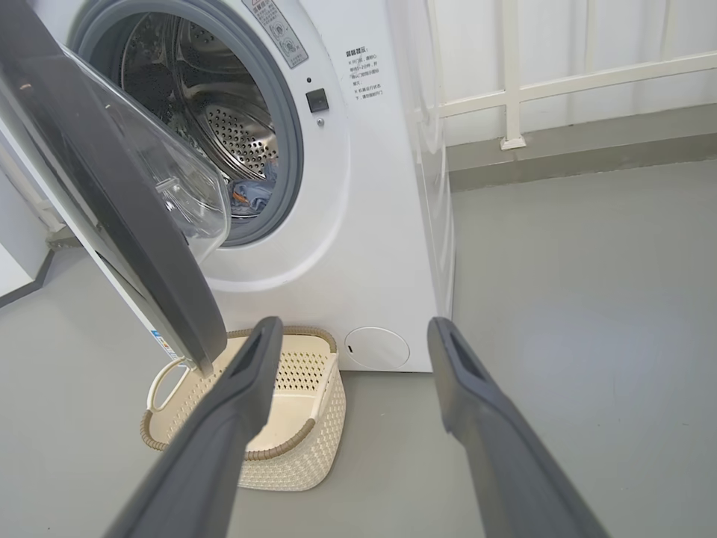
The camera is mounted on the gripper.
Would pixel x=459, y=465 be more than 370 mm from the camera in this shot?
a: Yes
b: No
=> a: Yes
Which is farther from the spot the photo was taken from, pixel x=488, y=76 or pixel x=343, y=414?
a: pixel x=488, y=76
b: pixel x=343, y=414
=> a: pixel x=488, y=76
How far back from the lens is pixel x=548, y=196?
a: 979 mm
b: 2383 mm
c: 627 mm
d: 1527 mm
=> a: 979 mm
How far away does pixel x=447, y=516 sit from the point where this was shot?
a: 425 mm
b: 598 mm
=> a: 425 mm
